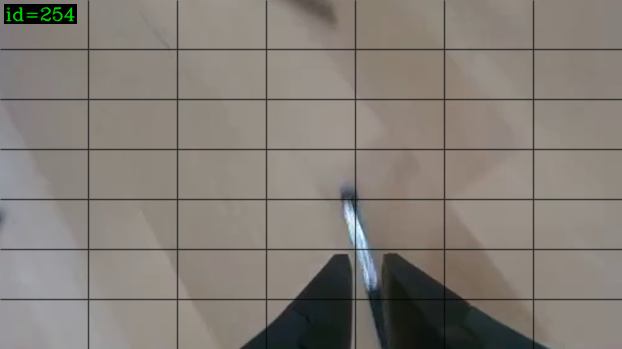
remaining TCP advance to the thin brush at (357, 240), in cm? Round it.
9 cm more.

